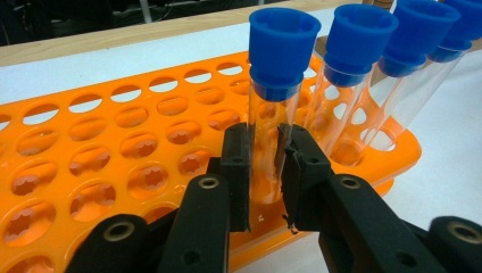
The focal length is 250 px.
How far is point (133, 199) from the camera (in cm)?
10.1
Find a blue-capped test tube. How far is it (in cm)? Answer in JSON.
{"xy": [428, 17], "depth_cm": 6.6}
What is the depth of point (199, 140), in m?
0.12
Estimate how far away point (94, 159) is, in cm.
11.8
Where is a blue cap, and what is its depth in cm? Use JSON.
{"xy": [365, 24], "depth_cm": 5.6}
